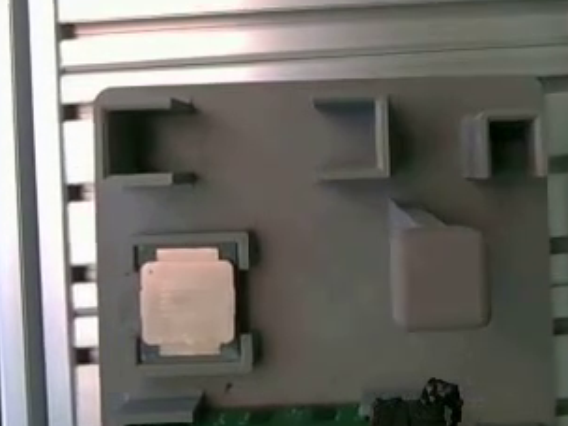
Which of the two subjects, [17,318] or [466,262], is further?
[17,318]

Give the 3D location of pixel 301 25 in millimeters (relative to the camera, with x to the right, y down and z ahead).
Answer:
(9, -93, 360)

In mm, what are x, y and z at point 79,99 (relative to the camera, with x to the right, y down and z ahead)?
(-100, -56, 374)

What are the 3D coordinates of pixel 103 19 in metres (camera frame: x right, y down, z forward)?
(-0.089, -0.096, 0.370)

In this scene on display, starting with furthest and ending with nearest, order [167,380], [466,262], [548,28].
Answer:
[167,380], [548,28], [466,262]

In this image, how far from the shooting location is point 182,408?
35.2 centimetres

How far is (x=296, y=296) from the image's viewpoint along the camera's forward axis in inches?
14.32

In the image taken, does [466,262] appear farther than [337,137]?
No

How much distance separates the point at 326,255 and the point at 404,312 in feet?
0.466

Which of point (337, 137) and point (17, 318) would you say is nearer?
point (337, 137)

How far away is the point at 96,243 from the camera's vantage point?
371 millimetres

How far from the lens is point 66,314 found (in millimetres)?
382

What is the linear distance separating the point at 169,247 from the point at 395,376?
124 millimetres

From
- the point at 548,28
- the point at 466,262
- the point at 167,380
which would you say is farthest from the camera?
the point at 167,380

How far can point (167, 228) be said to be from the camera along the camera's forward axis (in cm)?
36.7

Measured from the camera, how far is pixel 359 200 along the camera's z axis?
0.357 metres

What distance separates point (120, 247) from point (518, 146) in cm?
19.5

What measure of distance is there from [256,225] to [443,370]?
0.114m

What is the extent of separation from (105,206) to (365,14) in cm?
15.7

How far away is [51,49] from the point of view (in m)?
0.373

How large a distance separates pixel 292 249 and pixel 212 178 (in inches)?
2.03

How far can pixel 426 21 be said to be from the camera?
0.354m

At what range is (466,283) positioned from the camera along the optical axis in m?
0.217
